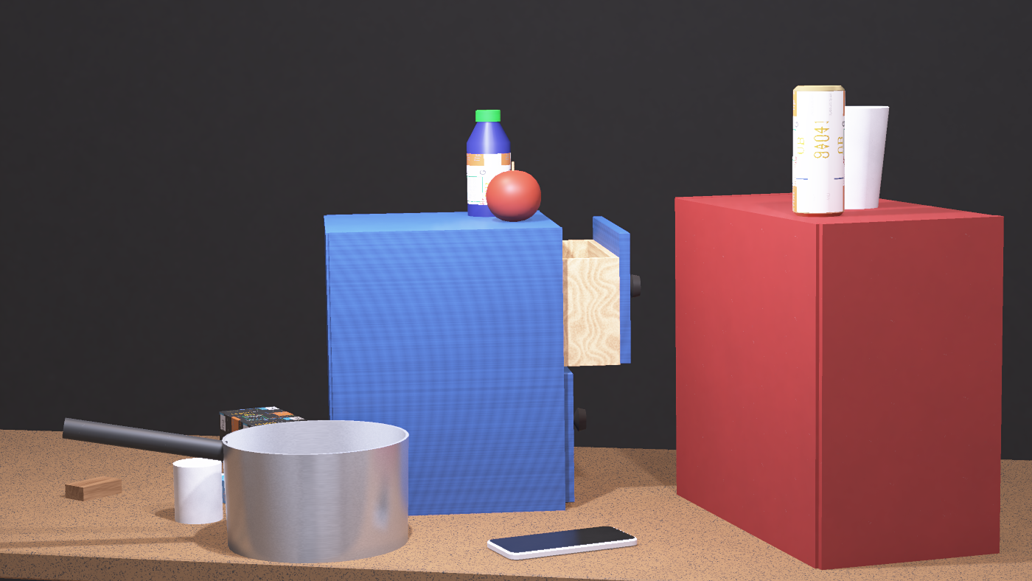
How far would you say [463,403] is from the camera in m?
2.442

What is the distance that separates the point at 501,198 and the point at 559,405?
0.813ft

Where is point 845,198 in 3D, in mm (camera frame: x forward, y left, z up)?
(2317, -354, 99)

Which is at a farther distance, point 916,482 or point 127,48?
point 127,48

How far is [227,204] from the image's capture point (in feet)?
16.813

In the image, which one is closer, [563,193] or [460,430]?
[460,430]

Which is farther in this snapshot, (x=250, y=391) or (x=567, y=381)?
(x=250, y=391)

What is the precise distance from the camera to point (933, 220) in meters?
2.172

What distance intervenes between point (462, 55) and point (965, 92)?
1.162 meters

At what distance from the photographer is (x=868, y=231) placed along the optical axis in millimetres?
2152

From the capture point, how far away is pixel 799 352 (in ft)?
7.200

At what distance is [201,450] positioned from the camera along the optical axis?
229.2cm

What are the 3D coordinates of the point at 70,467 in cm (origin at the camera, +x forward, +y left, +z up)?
(276.0, 57.0, -22.6)

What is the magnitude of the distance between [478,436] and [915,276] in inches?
21.80

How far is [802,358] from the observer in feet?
7.180

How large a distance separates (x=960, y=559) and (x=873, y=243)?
1.124 feet

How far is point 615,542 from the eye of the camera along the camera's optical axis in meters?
2.279
